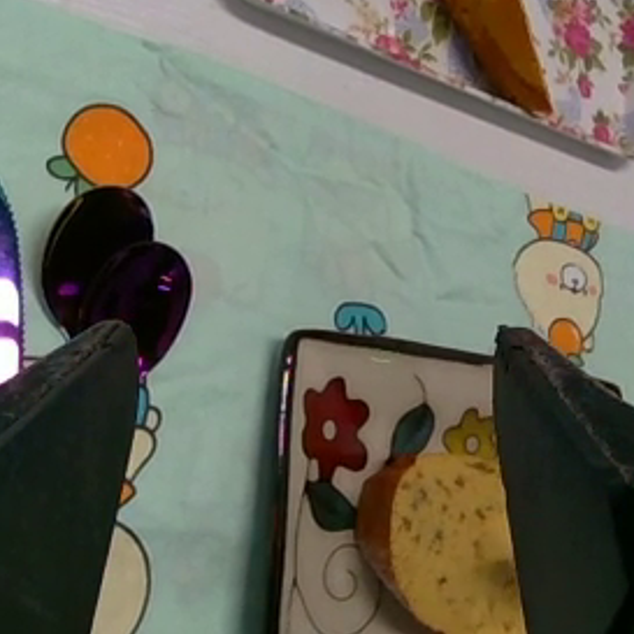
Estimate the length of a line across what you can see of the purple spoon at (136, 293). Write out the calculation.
True size ≈ 3.6 cm
Opposite edges: (102, 268), (182, 328)
Apparent size = √((182 − 102)² + (328 − 268)²) = 100 px
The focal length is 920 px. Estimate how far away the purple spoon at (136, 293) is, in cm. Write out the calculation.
Depth = focal length × true size / apparent size = 920 × 3.6 / 100 = 33.1 cm
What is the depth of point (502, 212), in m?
0.474
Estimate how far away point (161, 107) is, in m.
0.364
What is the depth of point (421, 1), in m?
0.463
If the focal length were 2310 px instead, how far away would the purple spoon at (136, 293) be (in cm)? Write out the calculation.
Depth = focal length × true size / apparent size = 2310 × 3.6 / 100 = 83.2 cm
